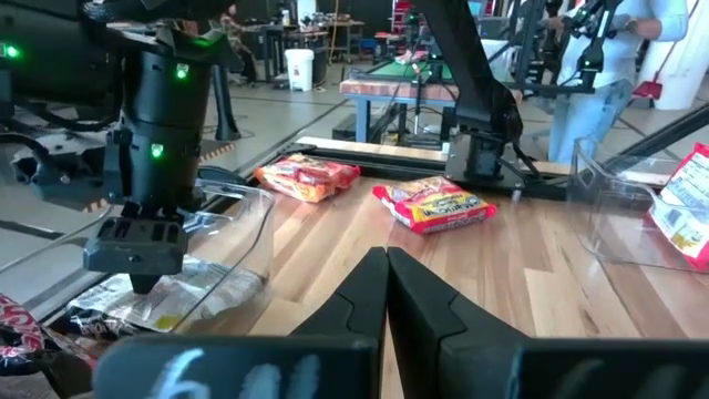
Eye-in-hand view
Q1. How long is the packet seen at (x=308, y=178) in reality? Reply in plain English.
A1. Probably 14.8 centimeters.

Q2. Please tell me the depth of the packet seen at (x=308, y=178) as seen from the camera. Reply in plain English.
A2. About 55.1 centimeters.

